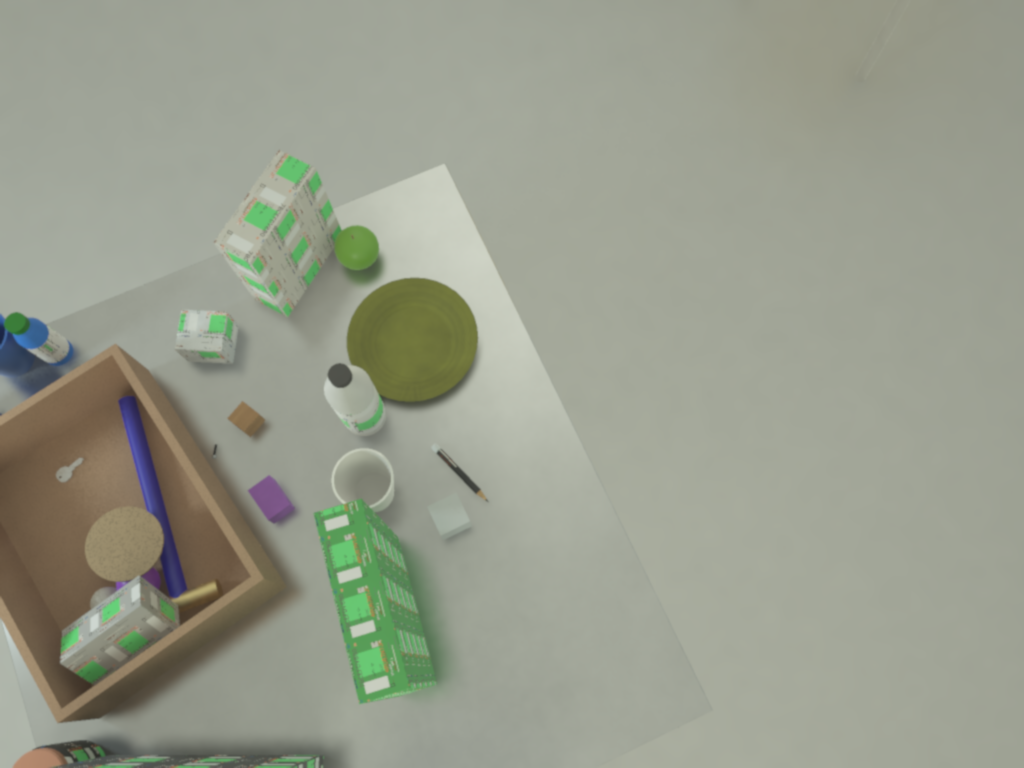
1. Relative to the camera, is pixel column 76, row 765 nearer than the cube near column 246, row 419? Yes or no?
yes
2. Distance from camera: which is greater, pixel column 501, row 265 or the pencil near column 458, row 471?
pixel column 501, row 265
3. How far away from the viewer does the key near column 68, row 471 sit?
4 ft
4. Give the depth of the bottle near column 355, row 399 relative to the camera.
4 ft
